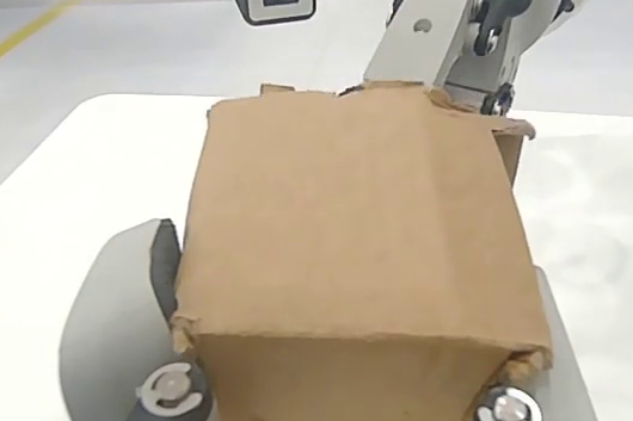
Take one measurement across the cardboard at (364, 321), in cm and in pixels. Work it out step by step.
Real span: about 6.3 cm
Edge pixels: (172, 321), (546, 321)
Span in the image = 546 - 172 = 374 px
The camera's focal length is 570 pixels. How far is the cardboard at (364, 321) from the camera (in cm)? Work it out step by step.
Depth = focal length * real span / span in the image = 570 * 6.3 / 374 = 9.6 cm
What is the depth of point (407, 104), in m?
0.12
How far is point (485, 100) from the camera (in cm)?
21.4
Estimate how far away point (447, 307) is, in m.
0.10
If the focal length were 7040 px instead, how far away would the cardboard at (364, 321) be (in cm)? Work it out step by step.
Depth = focal length * real span / span in the image = 7040 * 6.3 / 374 = 118.6 cm
